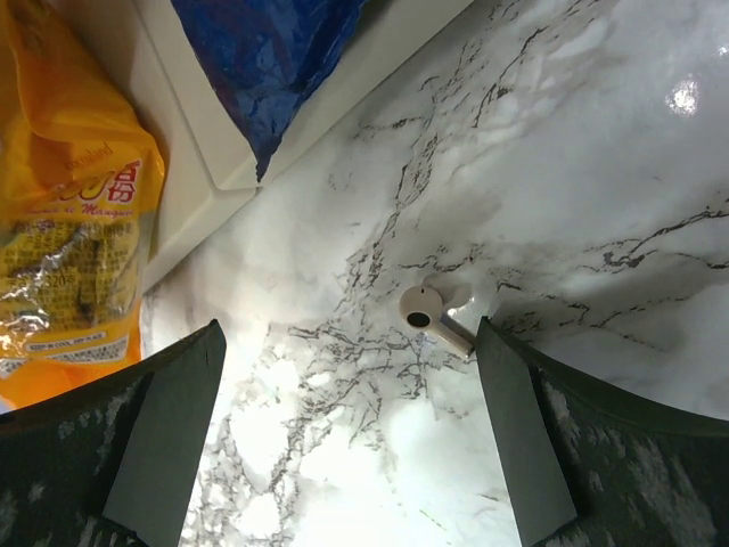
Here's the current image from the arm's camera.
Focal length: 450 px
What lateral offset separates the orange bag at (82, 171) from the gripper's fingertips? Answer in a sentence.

The horizontal offset in the image from the tool tip to the orange bag at (82, 171) is 11 cm to the left.

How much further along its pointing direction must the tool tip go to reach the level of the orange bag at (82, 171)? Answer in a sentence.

Along where the gripper points, the separation between its tips and the orange bag at (82, 171) is 7 cm.

